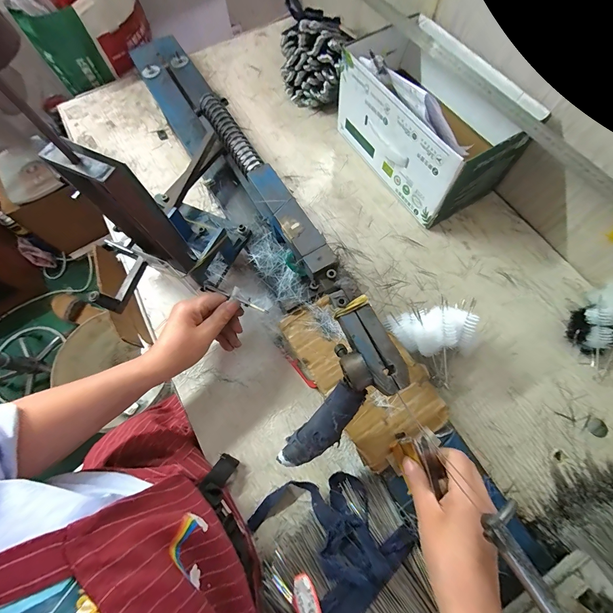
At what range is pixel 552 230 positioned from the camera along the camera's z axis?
0.470m

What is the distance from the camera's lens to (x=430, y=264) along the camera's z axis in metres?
0.475

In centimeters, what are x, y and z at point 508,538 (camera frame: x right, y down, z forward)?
(15.1, 17.3, 22.7)

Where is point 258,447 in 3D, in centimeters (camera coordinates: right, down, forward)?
(-6.2, 18.2, 39.5)

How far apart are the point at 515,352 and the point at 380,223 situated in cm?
27.3

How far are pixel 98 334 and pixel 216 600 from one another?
0.854 metres

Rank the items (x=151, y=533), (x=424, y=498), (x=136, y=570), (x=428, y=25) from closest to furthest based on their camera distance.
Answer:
(x=136, y=570) < (x=151, y=533) < (x=424, y=498) < (x=428, y=25)

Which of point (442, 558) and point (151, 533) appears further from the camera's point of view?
point (442, 558)

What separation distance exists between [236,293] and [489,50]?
1.680ft

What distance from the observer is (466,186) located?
16.90 inches

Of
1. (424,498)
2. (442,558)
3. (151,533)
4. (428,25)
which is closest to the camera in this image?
(151,533)

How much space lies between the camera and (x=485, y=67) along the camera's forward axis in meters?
0.437

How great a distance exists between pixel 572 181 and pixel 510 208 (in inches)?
3.80

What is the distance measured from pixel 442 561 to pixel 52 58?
1.033 metres

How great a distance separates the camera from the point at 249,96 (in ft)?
2.028

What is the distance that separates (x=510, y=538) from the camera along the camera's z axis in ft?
0.743

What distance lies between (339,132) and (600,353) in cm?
53.9

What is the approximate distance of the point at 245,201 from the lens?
48.1 centimetres

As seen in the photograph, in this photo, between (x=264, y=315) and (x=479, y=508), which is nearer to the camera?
(x=479, y=508)

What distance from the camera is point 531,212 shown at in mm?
487

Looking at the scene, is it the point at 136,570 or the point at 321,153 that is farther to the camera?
the point at 321,153

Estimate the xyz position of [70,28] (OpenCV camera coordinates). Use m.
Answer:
(-0.457, -0.538, 0.585)

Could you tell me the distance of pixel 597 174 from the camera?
352 millimetres
